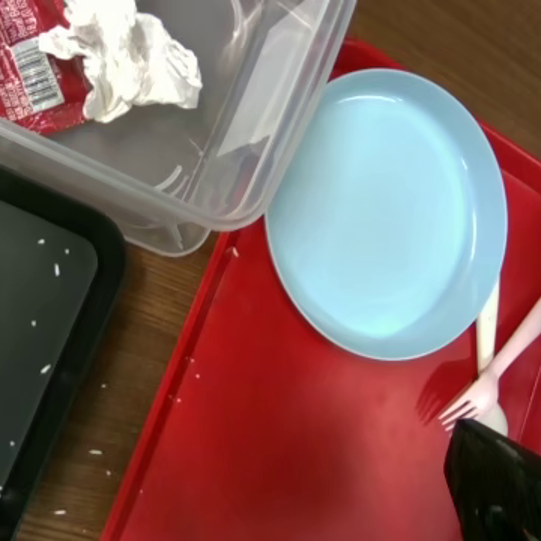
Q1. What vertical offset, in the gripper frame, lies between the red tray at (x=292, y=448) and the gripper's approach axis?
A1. 0.162 m down

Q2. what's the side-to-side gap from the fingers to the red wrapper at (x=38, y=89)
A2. 0.088 m left

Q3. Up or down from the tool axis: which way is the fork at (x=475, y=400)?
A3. down

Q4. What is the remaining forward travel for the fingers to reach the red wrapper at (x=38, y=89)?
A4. 0.189 m

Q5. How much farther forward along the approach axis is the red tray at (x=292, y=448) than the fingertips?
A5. 0.155 m

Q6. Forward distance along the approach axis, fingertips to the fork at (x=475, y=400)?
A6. 0.186 m

